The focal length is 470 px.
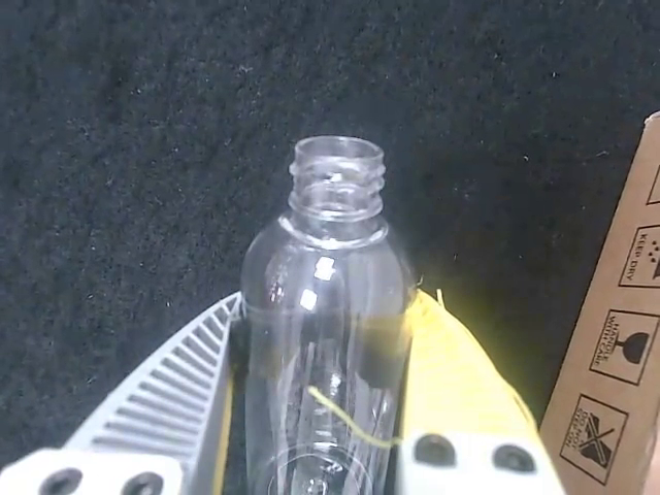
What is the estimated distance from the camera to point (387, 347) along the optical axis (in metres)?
0.10

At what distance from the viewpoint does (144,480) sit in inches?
2.81

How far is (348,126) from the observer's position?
0.570 ft

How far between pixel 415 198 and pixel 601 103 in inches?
3.23

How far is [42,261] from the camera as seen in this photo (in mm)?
164

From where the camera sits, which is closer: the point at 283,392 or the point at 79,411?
the point at 283,392

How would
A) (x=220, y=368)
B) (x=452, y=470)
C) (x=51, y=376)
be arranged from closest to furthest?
1. (x=452, y=470)
2. (x=220, y=368)
3. (x=51, y=376)

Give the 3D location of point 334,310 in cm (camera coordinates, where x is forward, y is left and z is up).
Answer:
(10.1, -0.4, -1.5)

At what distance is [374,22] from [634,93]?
0.343 ft

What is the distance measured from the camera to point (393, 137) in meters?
0.17

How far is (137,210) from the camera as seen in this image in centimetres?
16.7

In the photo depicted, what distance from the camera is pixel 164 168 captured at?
169mm

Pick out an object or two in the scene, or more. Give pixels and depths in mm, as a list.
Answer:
- uncapped bottle (328, 259): 104 mm

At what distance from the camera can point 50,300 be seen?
6.43 inches

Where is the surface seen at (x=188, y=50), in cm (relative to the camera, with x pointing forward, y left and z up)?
(17.2, 4.7, 7.0)

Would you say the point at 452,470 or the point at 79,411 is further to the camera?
the point at 79,411

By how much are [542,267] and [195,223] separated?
0.13m
